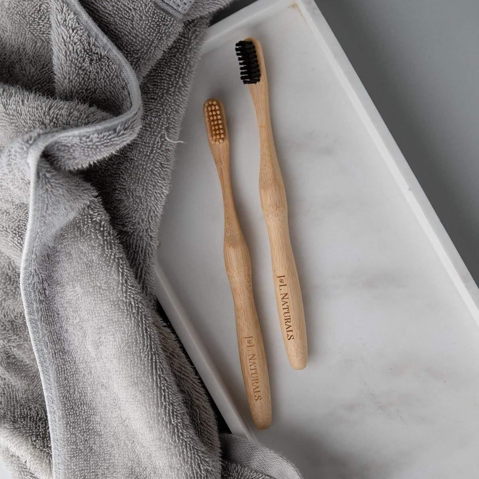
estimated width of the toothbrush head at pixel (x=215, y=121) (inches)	0.5
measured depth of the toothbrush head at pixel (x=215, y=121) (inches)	14.9
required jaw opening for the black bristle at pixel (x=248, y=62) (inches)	0.4
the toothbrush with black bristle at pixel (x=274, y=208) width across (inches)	0.5
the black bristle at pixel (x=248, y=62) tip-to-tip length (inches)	1.0
